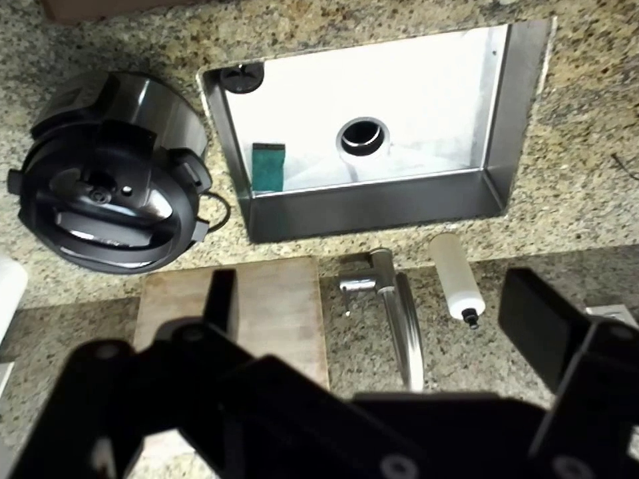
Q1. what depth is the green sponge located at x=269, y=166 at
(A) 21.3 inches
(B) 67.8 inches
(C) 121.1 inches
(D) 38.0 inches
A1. D

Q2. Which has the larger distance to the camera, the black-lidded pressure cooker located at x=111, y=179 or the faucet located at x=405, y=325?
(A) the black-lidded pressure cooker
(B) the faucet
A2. B

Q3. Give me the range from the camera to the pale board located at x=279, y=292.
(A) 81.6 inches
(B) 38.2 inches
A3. B

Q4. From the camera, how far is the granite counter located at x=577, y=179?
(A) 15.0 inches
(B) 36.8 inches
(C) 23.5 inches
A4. B

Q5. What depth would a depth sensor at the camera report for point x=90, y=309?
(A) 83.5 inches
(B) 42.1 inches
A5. B

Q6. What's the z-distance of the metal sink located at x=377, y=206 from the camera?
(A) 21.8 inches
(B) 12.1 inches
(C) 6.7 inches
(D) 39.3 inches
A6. D

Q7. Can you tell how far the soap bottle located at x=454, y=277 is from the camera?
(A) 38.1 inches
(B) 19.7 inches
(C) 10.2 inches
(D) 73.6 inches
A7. A

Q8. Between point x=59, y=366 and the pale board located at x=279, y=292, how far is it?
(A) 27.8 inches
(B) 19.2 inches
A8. B

